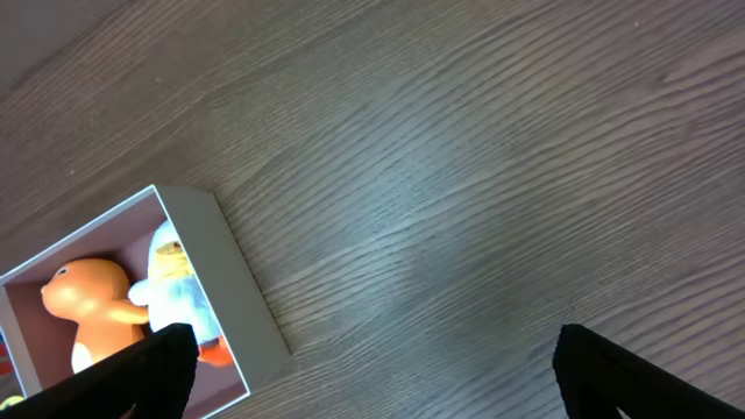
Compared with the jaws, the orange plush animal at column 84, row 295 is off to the left.
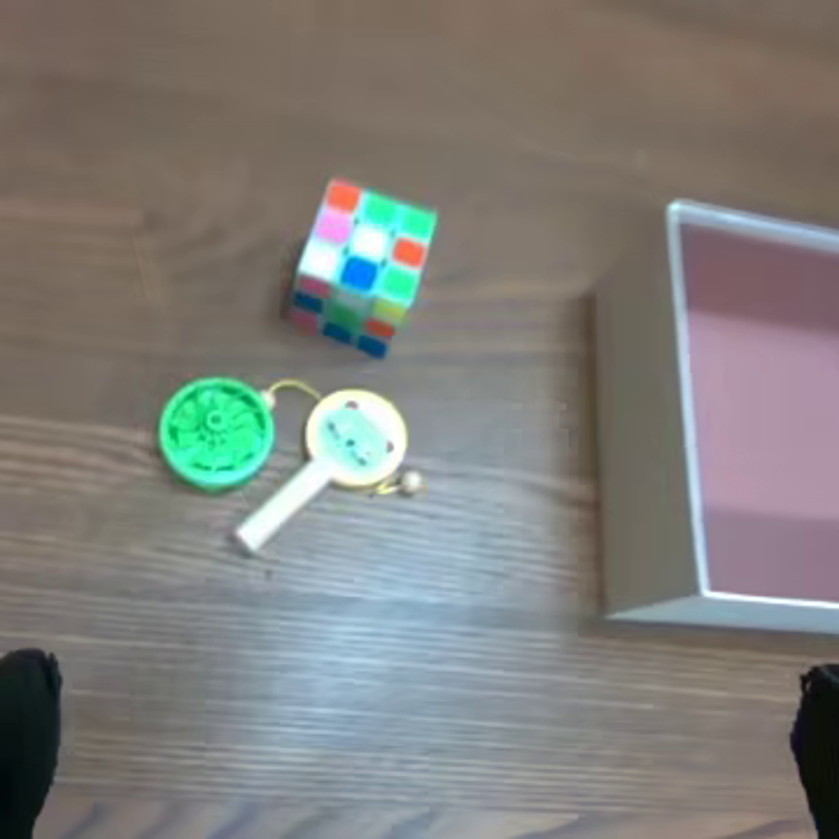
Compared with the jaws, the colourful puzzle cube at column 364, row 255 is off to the left.
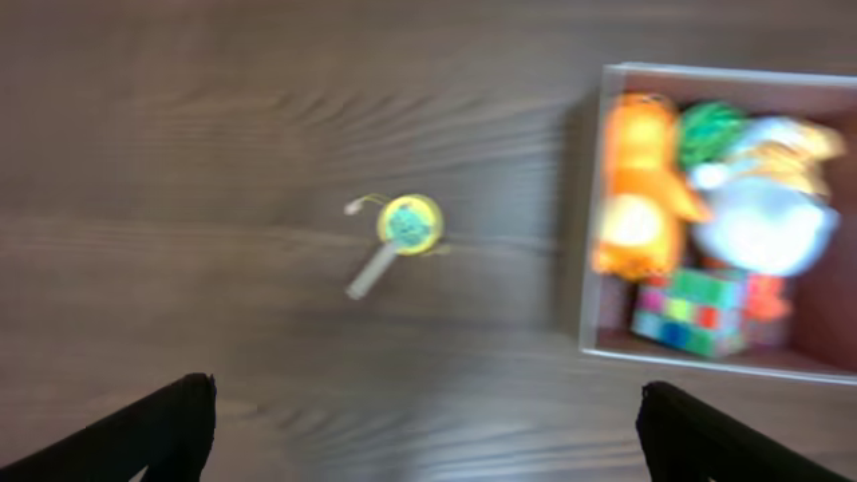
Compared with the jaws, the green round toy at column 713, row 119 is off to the right.
